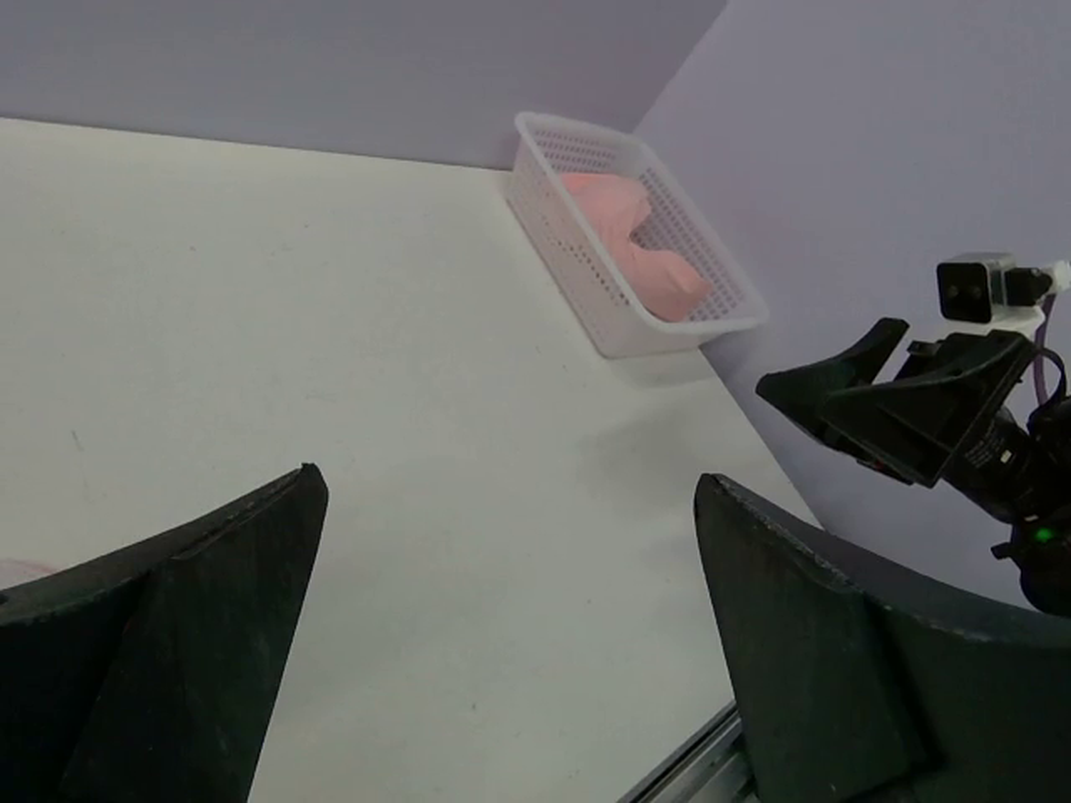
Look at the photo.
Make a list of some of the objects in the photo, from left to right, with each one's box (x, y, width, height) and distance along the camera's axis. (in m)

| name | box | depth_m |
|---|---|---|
| white plastic basket | [507, 112, 261, 246] | 0.740 |
| pink cloth | [559, 174, 154, 149] | 0.825 |

